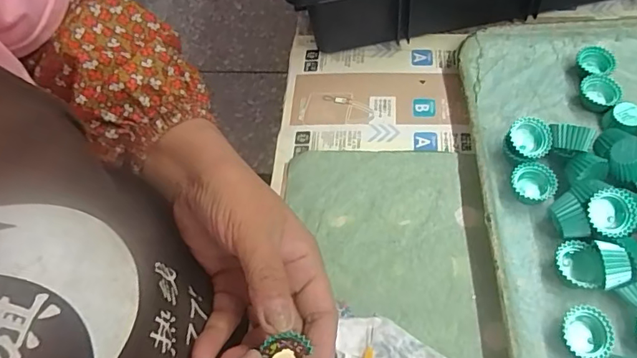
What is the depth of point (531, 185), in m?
0.358
